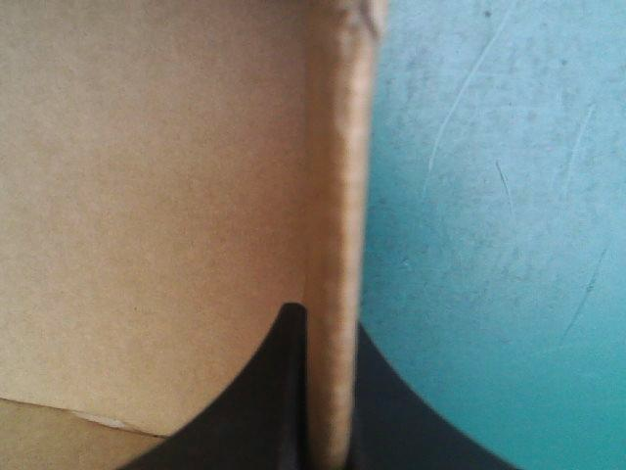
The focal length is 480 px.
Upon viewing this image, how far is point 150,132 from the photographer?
6.98 inches

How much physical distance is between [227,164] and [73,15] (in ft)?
0.24

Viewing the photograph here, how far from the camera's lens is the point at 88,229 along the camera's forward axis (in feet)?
0.61

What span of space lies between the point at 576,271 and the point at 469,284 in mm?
38

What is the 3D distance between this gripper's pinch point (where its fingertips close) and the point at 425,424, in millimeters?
54

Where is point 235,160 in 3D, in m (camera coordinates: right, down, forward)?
(-0.028, -0.019, 0.176)

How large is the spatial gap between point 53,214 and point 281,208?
8.8 centimetres

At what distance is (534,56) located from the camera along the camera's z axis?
0.17 metres

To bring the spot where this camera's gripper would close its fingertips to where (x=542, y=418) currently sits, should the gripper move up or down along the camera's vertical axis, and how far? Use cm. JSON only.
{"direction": "down", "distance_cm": 5.0}

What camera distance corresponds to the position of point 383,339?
0.19 meters

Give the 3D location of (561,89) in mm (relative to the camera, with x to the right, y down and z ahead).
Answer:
(86, -42, 168)

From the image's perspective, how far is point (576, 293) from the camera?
182 millimetres

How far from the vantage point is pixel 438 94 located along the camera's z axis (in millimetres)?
171

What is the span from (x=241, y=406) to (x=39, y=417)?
17.2cm

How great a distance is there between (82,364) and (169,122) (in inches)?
4.14

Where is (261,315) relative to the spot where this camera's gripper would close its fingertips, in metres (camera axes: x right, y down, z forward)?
(-0.021, 0.008, 0.064)

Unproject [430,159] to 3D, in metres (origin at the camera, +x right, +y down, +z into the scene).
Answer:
(0.043, -0.019, 0.175)

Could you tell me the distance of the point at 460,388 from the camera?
193mm

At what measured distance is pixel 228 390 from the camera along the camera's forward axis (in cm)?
8.1

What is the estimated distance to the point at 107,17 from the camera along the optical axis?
0.560 feet

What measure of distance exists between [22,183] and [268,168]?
95 millimetres

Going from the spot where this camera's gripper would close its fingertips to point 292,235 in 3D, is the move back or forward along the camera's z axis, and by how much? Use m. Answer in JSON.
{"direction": "forward", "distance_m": 0.057}
